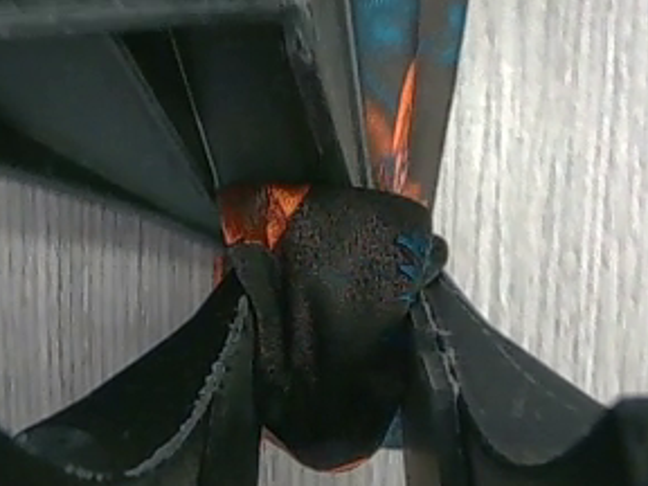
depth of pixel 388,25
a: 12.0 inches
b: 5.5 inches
b
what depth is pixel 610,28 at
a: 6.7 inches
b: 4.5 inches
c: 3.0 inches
a
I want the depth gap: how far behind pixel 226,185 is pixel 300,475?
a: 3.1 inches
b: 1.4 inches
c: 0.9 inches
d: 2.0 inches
d
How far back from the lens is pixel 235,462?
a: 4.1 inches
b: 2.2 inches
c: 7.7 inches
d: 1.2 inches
a
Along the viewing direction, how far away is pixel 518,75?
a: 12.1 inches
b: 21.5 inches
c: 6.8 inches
c
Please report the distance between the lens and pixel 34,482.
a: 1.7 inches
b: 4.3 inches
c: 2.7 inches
a
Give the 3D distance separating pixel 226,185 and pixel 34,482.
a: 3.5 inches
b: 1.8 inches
a
